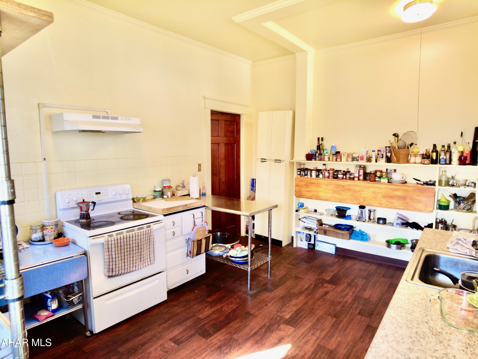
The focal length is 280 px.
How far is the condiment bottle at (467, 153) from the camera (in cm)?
319.7
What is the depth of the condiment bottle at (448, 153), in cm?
321.6
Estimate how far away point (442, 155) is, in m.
3.283
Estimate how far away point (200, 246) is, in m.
3.330
